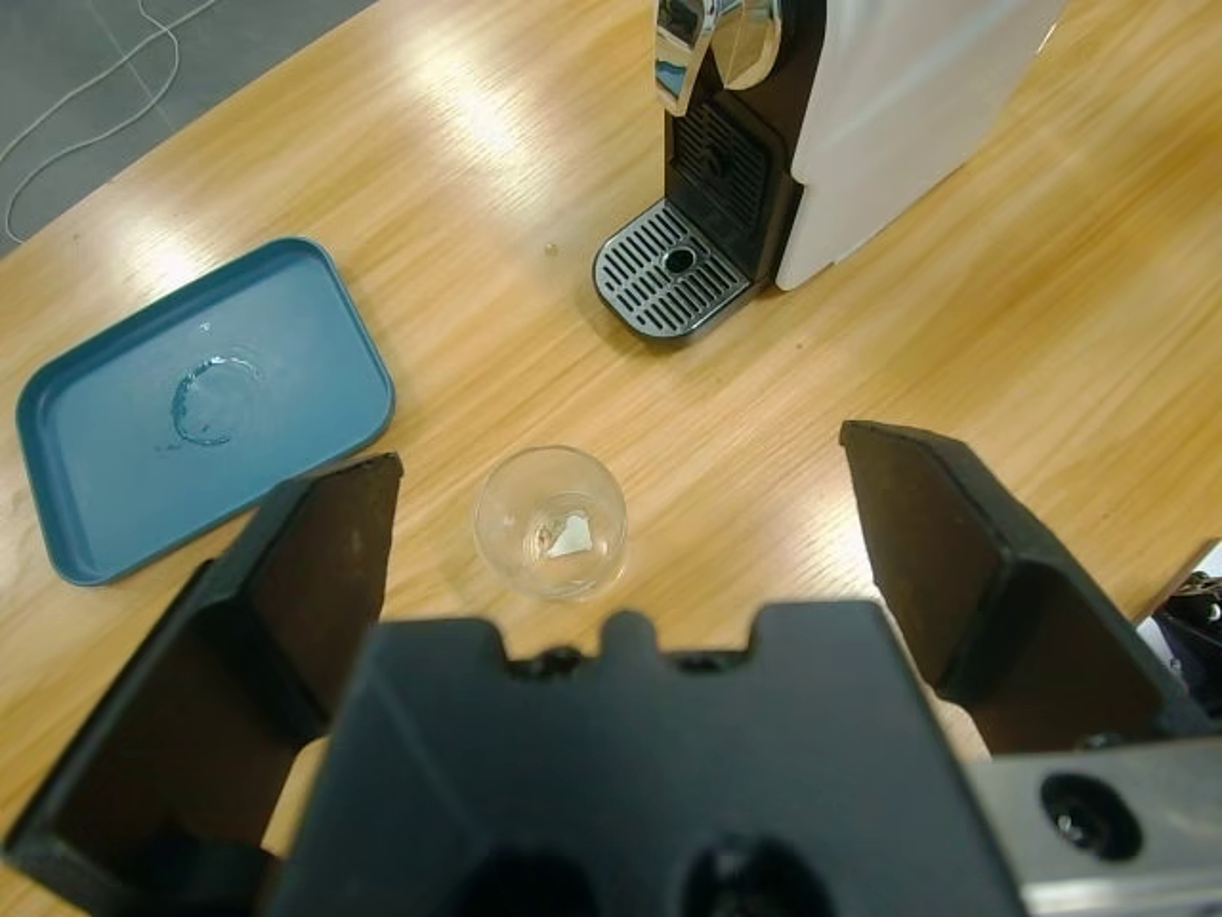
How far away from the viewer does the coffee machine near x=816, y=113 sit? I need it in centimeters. 22.9
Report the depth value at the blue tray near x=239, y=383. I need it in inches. 14.9
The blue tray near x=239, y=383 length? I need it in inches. 9.4
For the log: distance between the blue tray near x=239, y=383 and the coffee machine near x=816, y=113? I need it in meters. 0.375
